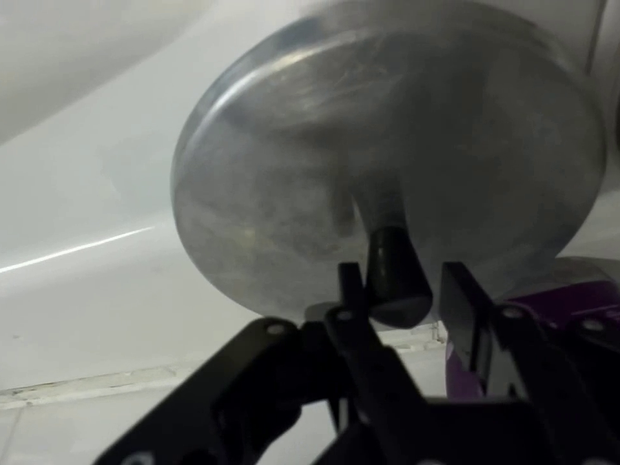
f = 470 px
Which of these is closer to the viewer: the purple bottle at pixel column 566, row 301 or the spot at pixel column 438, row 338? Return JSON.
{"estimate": "purple bottle at pixel column 566, row 301"}
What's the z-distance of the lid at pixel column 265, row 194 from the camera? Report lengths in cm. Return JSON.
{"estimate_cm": 15.8}
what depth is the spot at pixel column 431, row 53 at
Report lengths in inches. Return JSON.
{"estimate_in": 4.9}
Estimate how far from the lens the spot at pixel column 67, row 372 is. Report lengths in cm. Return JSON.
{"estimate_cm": 29.4}
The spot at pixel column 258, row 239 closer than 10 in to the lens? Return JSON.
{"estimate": true}
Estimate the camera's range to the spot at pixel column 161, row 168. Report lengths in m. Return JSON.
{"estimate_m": 0.186}
